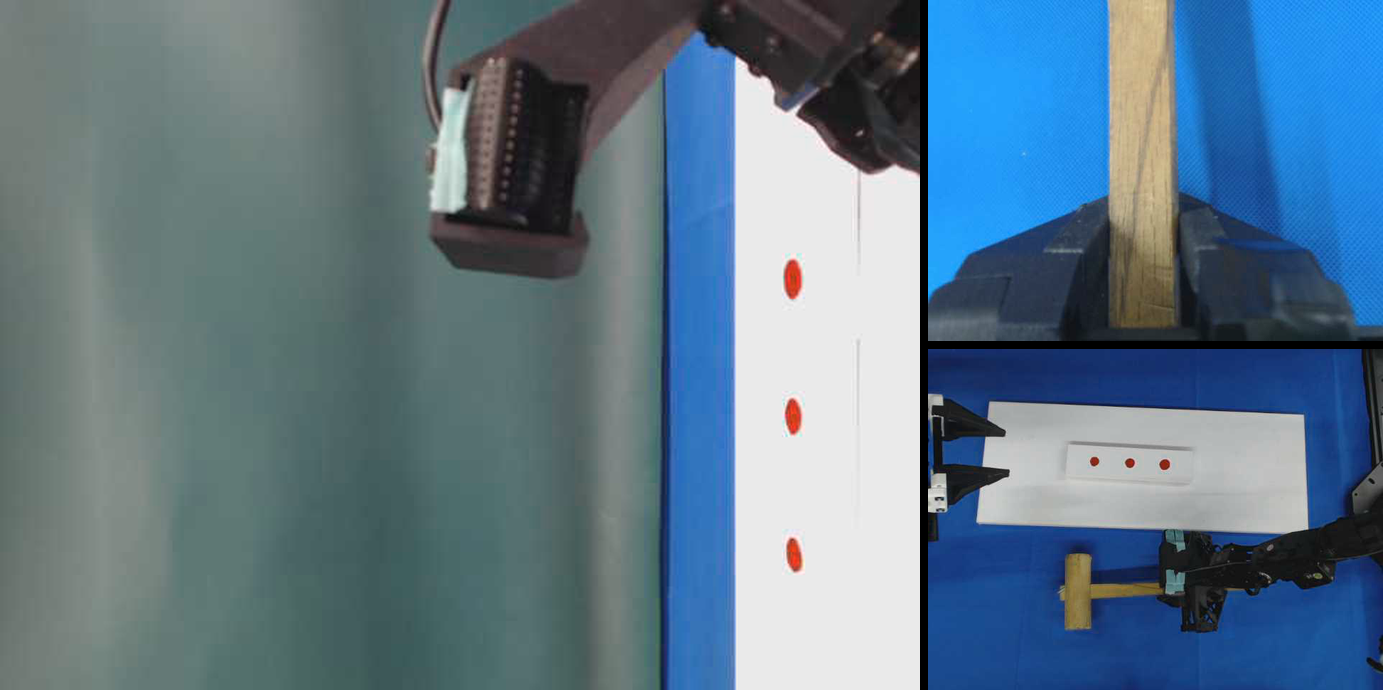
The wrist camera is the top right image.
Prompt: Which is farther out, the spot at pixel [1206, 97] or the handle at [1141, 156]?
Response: The spot at pixel [1206, 97]

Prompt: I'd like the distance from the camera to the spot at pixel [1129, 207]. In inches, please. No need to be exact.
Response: 4 in

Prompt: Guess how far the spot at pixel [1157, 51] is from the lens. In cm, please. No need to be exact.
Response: 11 cm

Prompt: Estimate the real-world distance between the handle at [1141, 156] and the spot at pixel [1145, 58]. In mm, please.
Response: 24 mm

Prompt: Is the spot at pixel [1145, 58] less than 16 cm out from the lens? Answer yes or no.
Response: Yes

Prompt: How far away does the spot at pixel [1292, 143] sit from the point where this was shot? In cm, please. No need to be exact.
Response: 14 cm

